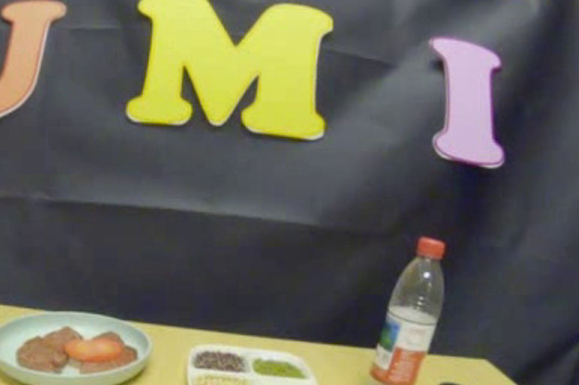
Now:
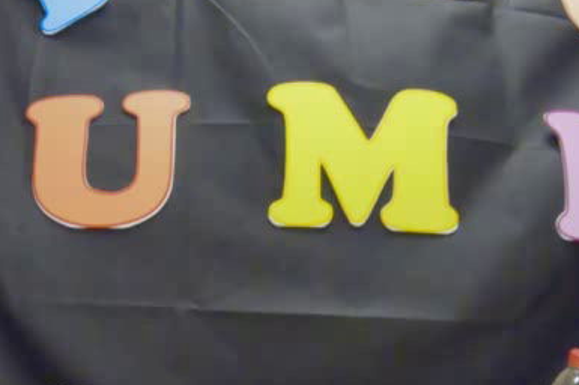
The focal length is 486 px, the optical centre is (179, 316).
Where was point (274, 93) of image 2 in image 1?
[145, 2]
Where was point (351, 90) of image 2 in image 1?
[224, 2]
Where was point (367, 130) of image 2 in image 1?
[235, 37]
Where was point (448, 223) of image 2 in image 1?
[313, 129]
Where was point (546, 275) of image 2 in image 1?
[420, 192]
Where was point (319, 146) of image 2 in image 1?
[184, 50]
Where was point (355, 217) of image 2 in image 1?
[215, 117]
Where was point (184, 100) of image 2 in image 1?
[60, 8]
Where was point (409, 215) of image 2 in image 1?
[271, 118]
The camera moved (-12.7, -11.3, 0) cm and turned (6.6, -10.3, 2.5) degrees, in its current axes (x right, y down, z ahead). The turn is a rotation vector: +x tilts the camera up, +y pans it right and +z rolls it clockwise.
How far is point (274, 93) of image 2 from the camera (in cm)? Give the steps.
Same point in image 1: (145, 2)
Lens distortion: too large to triangulate
Estimated depth ~ 78.4 cm
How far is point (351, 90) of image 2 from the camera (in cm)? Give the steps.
Same point in image 1: (224, 2)
Lens distortion: too large to triangulate
Estimated depth ~ 75.7 cm
